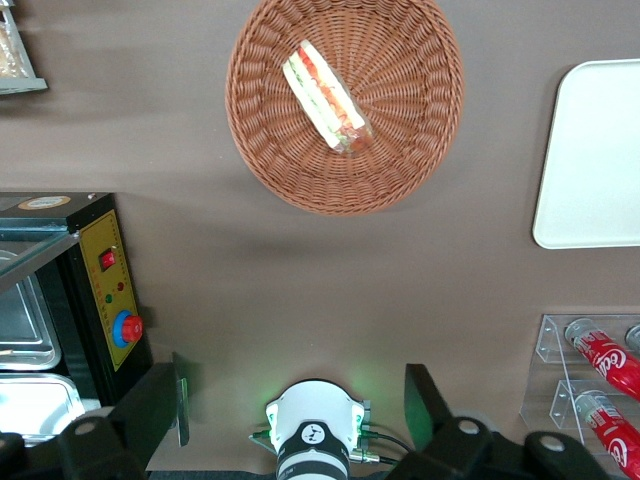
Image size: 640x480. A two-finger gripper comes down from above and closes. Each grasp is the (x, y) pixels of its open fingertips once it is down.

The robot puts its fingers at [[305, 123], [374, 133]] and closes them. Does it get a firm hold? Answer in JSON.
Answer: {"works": true}

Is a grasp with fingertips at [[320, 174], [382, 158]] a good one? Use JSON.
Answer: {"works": false, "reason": "misses"}

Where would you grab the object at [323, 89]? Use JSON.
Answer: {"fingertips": [[309, 136], [373, 118]]}

